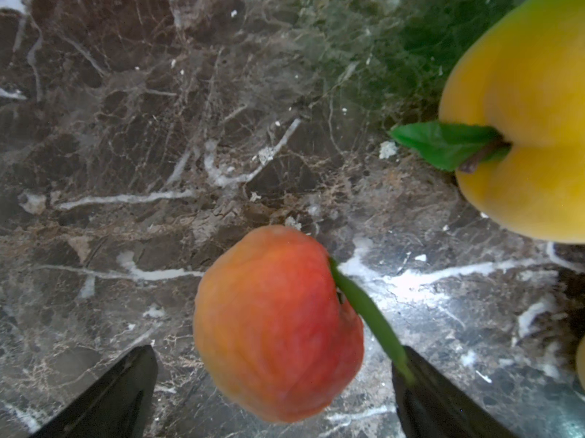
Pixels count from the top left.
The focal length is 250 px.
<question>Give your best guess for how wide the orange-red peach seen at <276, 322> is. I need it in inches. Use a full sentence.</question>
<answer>The width across the orange-red peach seen at <276, 322> works out to 2.0 inches.</answer>
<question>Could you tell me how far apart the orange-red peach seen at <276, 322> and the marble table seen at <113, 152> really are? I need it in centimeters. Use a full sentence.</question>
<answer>The marble table seen at <113, 152> lies at a distance from the orange-red peach seen at <276, 322> of about 12.8 centimeters.</answer>
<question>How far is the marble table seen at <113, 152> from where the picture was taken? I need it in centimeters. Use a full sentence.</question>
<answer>From the lens, the marble table seen at <113, 152> is about 13.8 centimeters away.</answer>
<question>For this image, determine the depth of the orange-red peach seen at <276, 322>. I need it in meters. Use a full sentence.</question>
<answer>The distance from the camera to the orange-red peach seen at <276, 322> is 0.075 meters.</answer>
